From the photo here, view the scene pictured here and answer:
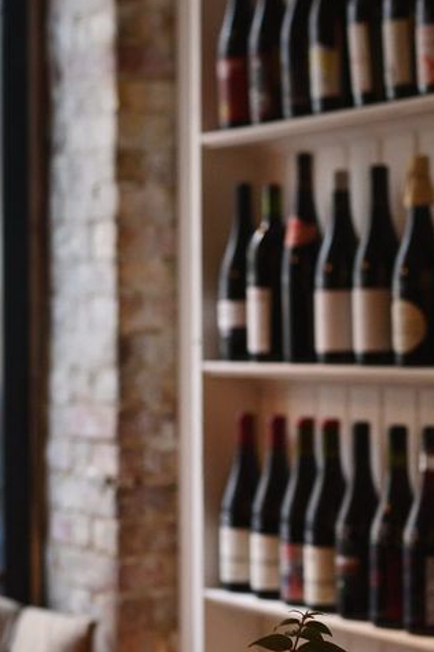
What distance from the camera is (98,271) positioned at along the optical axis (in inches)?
167

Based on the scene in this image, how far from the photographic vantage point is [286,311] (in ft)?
11.3

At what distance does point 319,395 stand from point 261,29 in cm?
73

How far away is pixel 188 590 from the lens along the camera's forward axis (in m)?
4.16

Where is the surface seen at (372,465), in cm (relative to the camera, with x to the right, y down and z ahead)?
(29, 26, 339)

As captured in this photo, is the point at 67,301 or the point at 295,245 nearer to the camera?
the point at 295,245

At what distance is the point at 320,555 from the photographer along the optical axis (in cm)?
333

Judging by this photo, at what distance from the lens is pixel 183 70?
423 centimetres

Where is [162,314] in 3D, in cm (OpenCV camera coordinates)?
(-13, -3, 420)

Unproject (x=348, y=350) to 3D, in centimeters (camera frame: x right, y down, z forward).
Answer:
(24, 4, 328)

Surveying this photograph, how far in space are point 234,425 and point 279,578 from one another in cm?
36

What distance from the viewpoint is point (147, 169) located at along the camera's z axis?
4.19 m

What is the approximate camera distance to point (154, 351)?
13.7 ft

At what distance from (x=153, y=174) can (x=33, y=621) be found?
1078 millimetres

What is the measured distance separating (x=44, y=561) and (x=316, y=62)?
1711mm

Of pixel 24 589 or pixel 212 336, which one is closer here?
pixel 212 336

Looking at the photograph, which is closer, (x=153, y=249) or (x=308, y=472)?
(x=308, y=472)

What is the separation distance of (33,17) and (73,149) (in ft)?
1.34

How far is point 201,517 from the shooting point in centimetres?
362

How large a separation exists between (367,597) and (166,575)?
104cm

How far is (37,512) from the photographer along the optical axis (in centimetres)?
453
